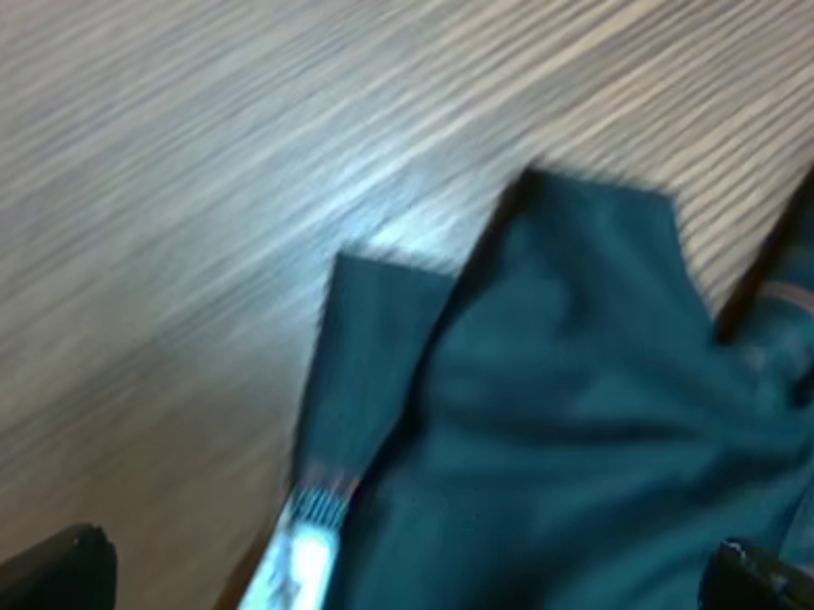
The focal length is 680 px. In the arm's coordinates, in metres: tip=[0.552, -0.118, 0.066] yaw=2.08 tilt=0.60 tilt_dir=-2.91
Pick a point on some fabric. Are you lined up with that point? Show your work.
Fabric: pixel (552, 437)
Where the gripper would land if it went straight down: (356, 496)
Error right in the picture ≈ 0.048 m
Error up in the picture ≈ 0.013 m
Picture right, in the arm's axes = (cos(yaw), sin(yaw)) = (cos(2.08), sin(2.08)) = (-0.487, 0.873)
Picture up, in the arm's axes = (-sin(yaw), cos(yaw)) = (-0.873, -0.487)
Move = error right × picture right + error up × picture up = 0.048 × (-0.487, 0.873) + 0.013 × (-0.873, -0.487) = (-0.035, 0.036) m
New position = tip + move = (0.552, -0.118) + (-0.035, 0.036) = (0.517, -0.082) m
Distance to move = √((-0.035)² + 0.036²) = 0.050 m
Lined up (within 0.02 m)? 0.050 ≥ 0.02, so no
